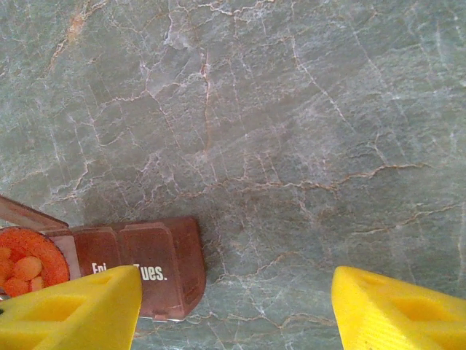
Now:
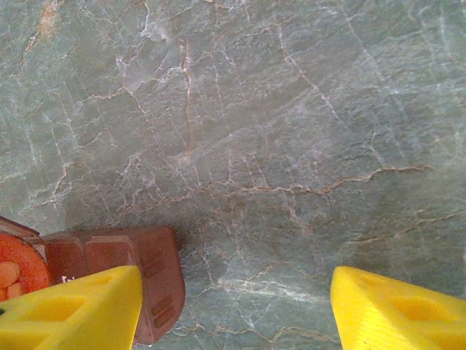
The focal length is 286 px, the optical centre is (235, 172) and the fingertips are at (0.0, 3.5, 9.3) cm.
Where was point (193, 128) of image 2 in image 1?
[211, 128]
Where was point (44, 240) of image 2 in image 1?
[73, 232]
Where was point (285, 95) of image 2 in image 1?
[297, 99]
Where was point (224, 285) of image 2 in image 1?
[237, 274]
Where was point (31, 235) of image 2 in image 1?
[61, 227]
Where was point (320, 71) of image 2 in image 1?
[329, 78]
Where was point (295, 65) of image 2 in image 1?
[307, 72]
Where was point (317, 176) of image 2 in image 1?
[326, 172]
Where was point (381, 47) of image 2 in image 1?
[384, 58]
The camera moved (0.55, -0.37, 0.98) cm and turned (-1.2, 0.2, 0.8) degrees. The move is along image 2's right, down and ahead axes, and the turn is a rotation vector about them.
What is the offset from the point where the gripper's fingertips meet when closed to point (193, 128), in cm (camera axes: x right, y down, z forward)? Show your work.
In image 1: (211, 128)
Lens distortion: small
Without the rotation = (211, 128) rotated by (1.2, -0.2, -0.8) degrees = (209, 122)
Shift in x = 209 - 193 = 16 px
Pixels from centre = 209 - 235 = -26 px
Depth = (focal length · move right - pixels from centre · move ahead) / shift = (286 · 0.55 - (-26) · 0.98) / 16 = (157.3 - (-25.48)) / 16 = 182.78 / 16 = 11.4 cm
Right of the camera = (x - centre x) · depth / focal length = (193 - 235) · 11.4 / 286 = -1.7 cm
Down from the camera = (y - centre y) · depth / focal length = (128 - 172) · 11.4 / 286 = -1.8 cm
Offset = (right, down, depth) - fingertips = (-1.7, -1.8, 11.4) - (0.0, 3.5, 9.3) = (-1.7, -5.3, 2.1) cm
Would closing now pinch that exact spot? no
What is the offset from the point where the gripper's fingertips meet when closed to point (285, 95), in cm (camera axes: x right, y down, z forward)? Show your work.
In image 1: (297, 99)
Lens distortion: small
Without the rotation = (297, 99) rotated by (1.2, -0.2, -0.8) degrees = (295, 92)
Shift in x = 295 - 285 = 10 px
Pixels from centre = 295 - 235 = 60 px
Depth = (focal length · move right - pixels from centre · move ahead) / shift = (286 · 0.55 - 60 · 0.98) / 10 = (157.3 - 58.8) / 10 = 98.5 / 10 = 9.8 cm
Right of the camera = (x - centre x) · depth / focal length = (285 - 235) · 9.8 / 286 = 1.7 cm
Down from the camera = (y - centre y) · depth / focal length = (95 - 172) · 9.8 / 286 = -2.6 cm
Offset = (right, down, depth) - fingertips = (1.7, -2.6, 9.8) - (0.0, 3.5, 9.3) = (1.7, -6.1, 0.5) cm
Would closing now pinch that exact spot? no
